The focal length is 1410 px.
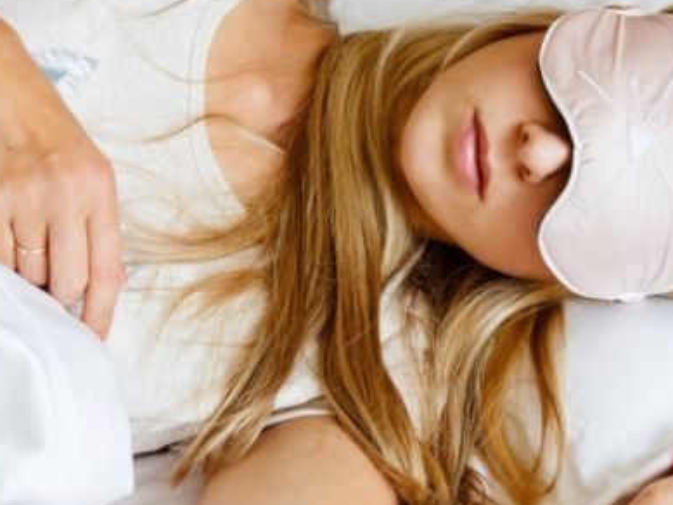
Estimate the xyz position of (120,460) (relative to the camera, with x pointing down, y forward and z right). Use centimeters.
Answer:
(14, 98, -15)

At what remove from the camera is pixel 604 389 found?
1112mm

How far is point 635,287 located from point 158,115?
43 cm

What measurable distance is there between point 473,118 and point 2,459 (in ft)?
1.49

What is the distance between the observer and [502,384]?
1.15 metres

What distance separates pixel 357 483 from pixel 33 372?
1.03 ft

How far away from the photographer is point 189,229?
120 cm

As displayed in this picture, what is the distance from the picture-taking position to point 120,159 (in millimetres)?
1210

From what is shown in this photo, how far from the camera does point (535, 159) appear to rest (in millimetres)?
1054

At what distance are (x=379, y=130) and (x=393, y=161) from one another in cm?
3

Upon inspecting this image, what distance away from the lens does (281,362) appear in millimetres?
1160

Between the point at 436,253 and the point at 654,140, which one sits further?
the point at 436,253

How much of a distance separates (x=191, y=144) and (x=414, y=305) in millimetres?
237

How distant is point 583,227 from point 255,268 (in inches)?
11.7

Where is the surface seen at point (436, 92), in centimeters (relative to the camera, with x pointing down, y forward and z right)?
(-13, 115, 8)

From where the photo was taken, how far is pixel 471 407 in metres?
1.17

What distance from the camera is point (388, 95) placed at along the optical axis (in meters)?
1.23

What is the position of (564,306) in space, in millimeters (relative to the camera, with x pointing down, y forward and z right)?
(46, 1180, 192)

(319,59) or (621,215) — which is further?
(319,59)

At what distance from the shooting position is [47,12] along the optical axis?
1194 mm
